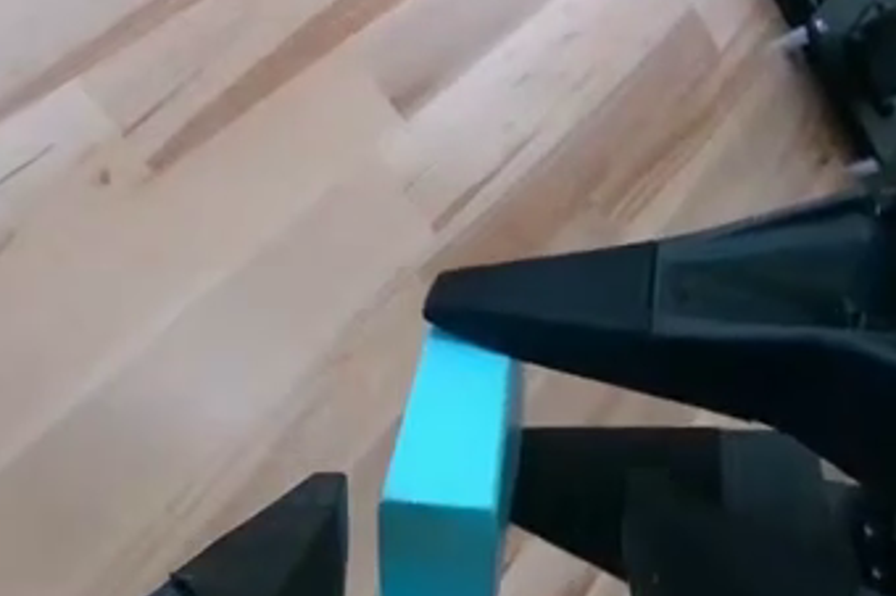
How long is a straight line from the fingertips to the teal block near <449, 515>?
Approximately 0.7 cm.
